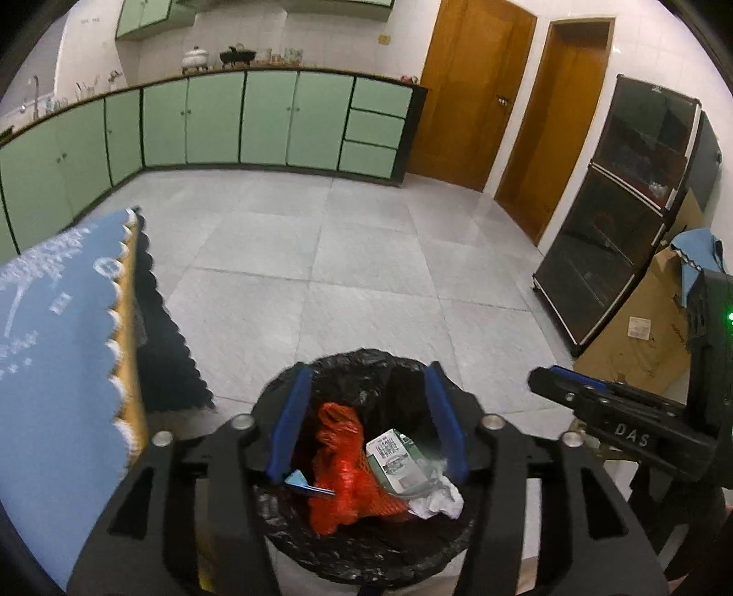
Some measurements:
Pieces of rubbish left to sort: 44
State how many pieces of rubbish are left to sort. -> There are 44 pieces of rubbish left to sort.
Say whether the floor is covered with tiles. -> Yes, the floor is tiled.
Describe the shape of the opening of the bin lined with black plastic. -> The bin's opening is round.
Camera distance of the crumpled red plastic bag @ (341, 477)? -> 0.35 m
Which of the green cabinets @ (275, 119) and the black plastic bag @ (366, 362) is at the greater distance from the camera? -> the green cabinets
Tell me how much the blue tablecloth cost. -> Can't tell from the photo.
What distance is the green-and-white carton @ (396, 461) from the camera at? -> 0.40 m
